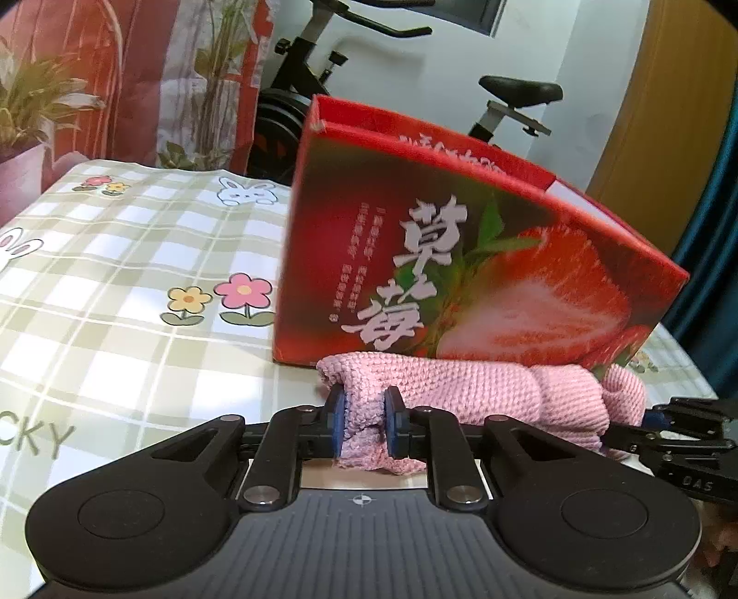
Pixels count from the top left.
[request] Where along the depth axis is the spot at pixel (x=365, y=89), counting from the camera? Tell me briefly.
[reply] From the lens, the spot at pixel (x=365, y=89) is about 105.6 centimetres away.
[request] Where along the depth axis is the spot at pixel (x=395, y=49), counting from the camera? Tell me briefly.
[reply] From the lens, the spot at pixel (x=395, y=49) is about 95.6 centimetres away.
[request] Where along the depth axis is the checked tablecloth @ (x=116, y=286), counting from the camera? Tell me briefly.
[reply] From the lens, the checked tablecloth @ (x=116, y=286) is about 19.4 centimetres away.
[request] Where along the depth axis is the spot at pixel (x=172, y=102), counting from the camera? Tell me briefly.
[reply] From the lens, the spot at pixel (x=172, y=102) is about 48.8 centimetres away.
[request] Where along the depth axis is the spot at pixel (x=632, y=316), counting from the camera? Tell me briefly.
[reply] From the lens, the spot at pixel (x=632, y=316) is about 20.3 centimetres away.
[request] Where along the depth axis is the spot at pixel (x=440, y=225), counting from the camera? Tell me briefly.
[reply] From the lens, the spot at pixel (x=440, y=225) is about 14.5 centimetres away.
